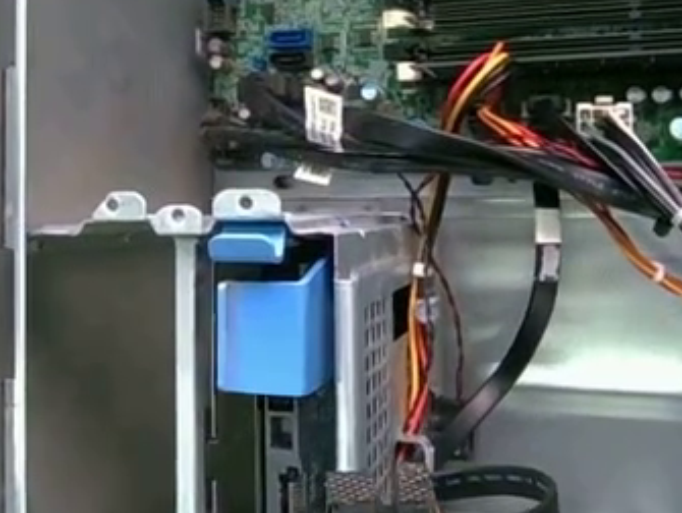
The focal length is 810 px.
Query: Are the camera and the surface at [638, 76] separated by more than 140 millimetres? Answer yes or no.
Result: Yes.
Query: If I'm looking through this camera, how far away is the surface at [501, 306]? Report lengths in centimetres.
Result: Approximately 33.0 centimetres.
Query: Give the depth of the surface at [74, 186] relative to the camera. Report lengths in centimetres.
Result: Approximately 24.3 centimetres.
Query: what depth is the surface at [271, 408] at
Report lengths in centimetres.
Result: Approximately 19.7 centimetres.
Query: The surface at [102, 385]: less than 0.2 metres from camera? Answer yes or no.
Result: No.
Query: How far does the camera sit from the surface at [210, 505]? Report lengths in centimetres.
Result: Approximately 20.4 centimetres.
